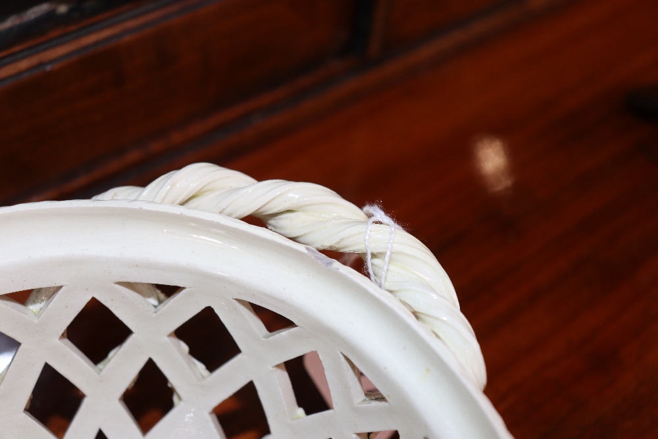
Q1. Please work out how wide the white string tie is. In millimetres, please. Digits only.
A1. 6

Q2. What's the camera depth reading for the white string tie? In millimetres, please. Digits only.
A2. 194

